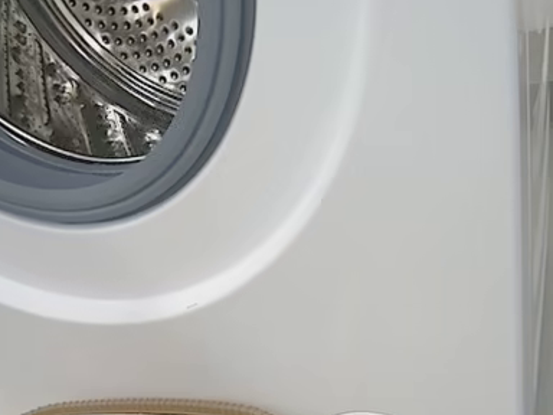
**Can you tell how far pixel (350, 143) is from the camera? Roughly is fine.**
40cm

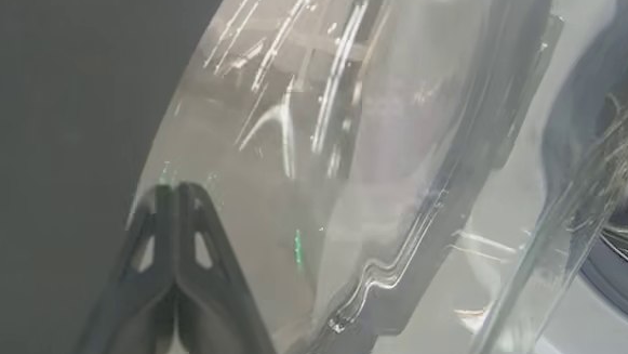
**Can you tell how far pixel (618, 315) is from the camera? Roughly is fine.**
53cm

